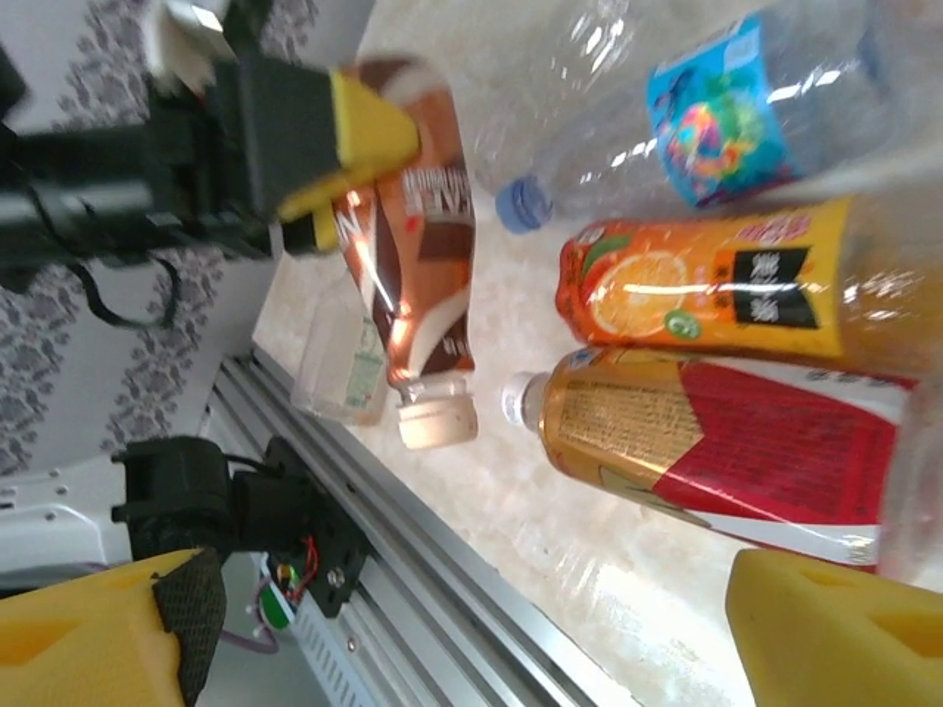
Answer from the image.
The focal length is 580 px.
> right shift needed to reach the orange juice bottle at <836, 280>? Write 1 for yes and 0 for no.
1
> Gripper vs the orange juice bottle at <836, 280> in the camera picture: move up or move down to point straight at it?
Camera frame says up.
